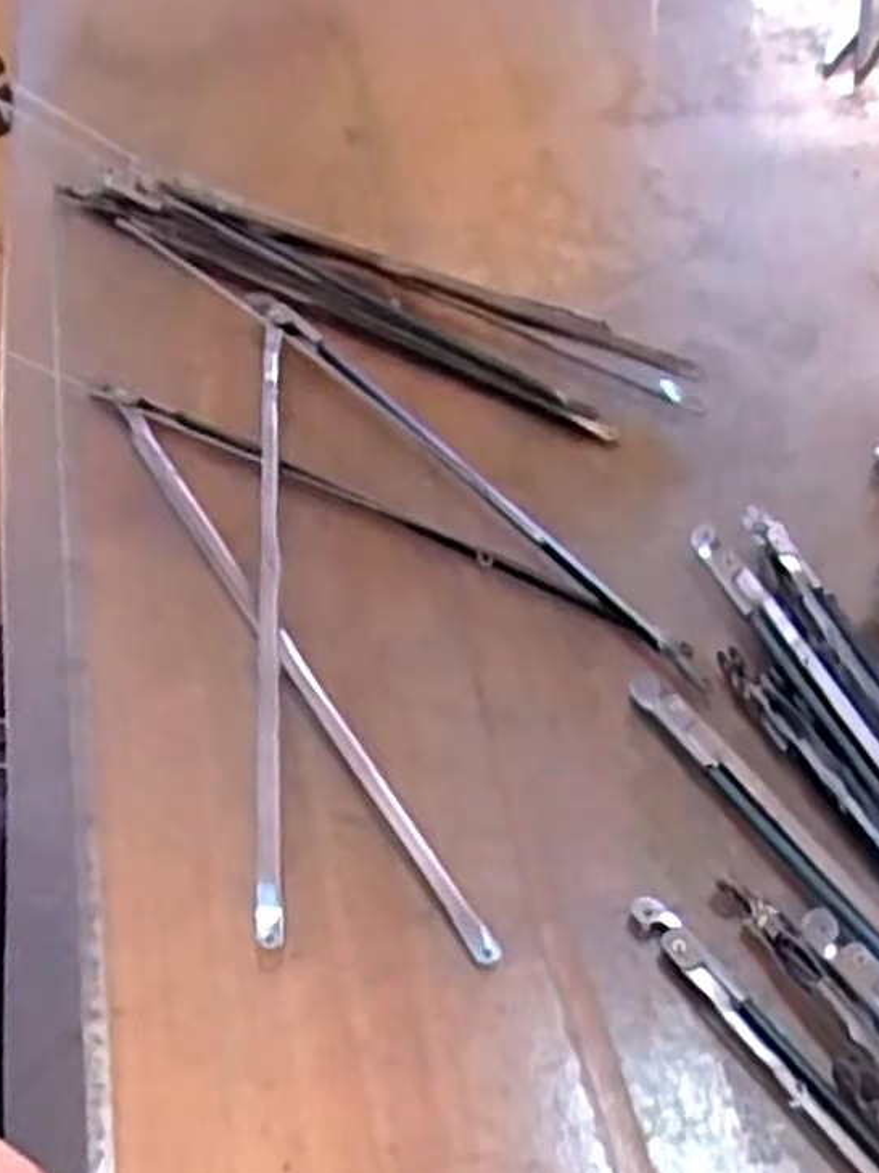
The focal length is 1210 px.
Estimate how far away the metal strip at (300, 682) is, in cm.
26.8
